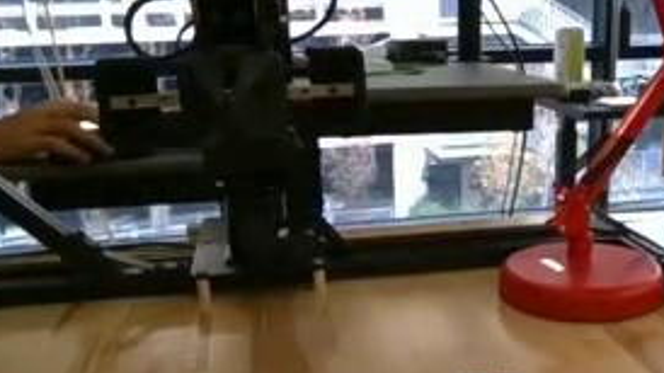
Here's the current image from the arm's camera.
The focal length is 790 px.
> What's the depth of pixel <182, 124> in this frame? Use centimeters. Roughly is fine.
It's about 60 centimeters away.
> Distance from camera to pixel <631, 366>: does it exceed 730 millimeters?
no
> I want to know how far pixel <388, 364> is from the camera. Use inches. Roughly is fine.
I'd estimate 22 inches.
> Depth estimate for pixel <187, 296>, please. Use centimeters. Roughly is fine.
I'd estimate 73 centimeters.
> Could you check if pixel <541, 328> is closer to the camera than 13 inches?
no
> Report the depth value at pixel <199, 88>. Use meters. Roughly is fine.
Its depth is about 0.57 meters.
